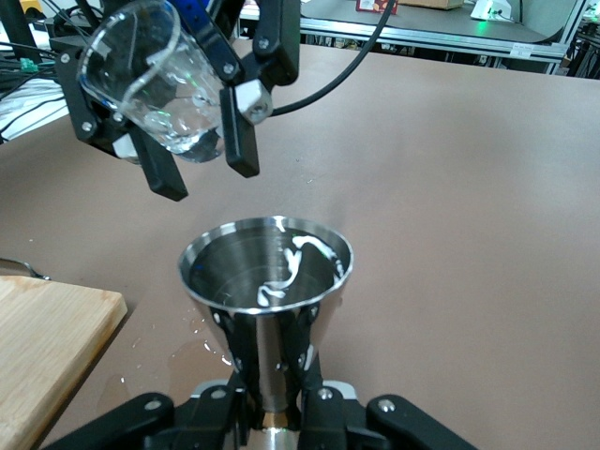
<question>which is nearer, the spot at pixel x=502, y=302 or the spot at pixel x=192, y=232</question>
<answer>spot at pixel x=502, y=302</answer>
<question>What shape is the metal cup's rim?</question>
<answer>Round</answer>
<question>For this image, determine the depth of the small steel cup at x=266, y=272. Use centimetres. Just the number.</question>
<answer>12.0</answer>
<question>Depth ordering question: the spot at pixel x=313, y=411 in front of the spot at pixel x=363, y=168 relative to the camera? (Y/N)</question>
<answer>Y</answer>
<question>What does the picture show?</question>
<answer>One robot gripper tilts a clear container of liquid above a shiny metal cup held by another gripper over a brown table.</answer>
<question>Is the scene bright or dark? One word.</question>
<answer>Bright</answer>
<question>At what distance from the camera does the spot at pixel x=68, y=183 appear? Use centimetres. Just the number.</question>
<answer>39.3</answer>
